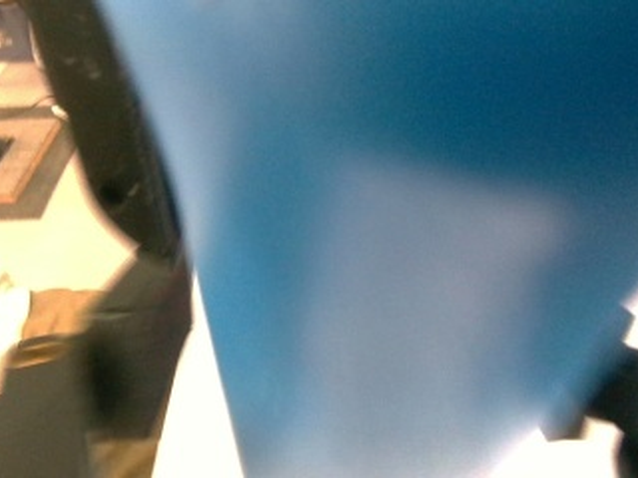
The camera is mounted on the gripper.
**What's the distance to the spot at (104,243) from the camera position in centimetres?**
112.3

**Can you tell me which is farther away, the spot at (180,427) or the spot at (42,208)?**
spot at (42,208)

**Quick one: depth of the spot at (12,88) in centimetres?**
165.1

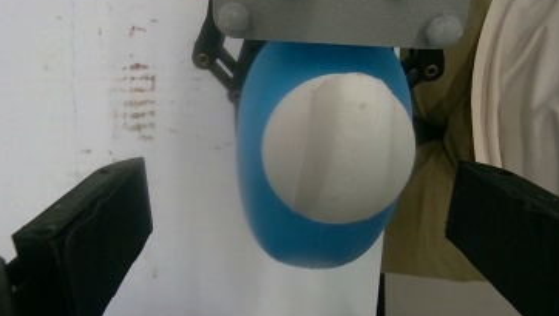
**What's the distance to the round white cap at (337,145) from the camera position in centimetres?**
7.0

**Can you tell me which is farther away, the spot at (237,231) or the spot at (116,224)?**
spot at (237,231)

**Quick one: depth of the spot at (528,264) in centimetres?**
7.2

